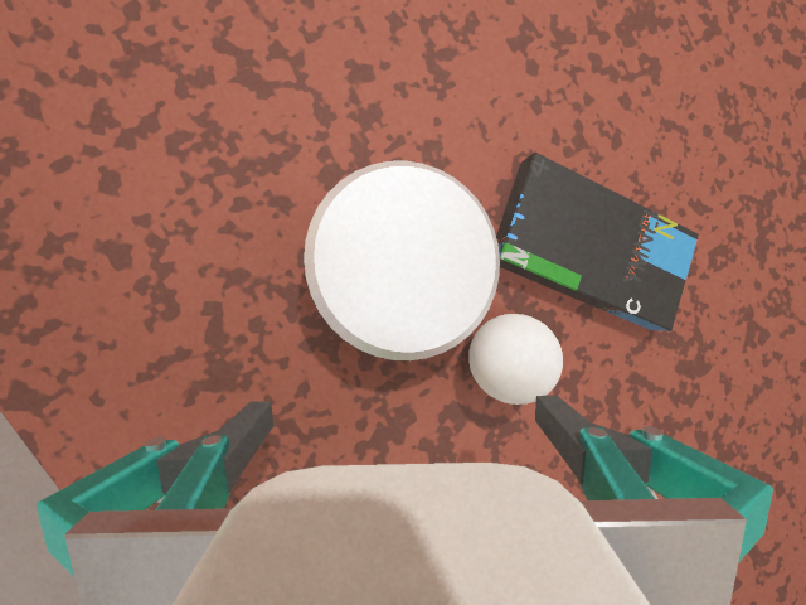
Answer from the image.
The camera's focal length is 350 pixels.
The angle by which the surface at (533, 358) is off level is 11°.
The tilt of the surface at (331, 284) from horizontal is 0°.
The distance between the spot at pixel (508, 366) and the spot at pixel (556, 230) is 3 inches.
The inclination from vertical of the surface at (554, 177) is 90°.
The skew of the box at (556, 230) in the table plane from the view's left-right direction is 20°.
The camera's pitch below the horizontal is 78°.
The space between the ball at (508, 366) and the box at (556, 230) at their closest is 1 inch.
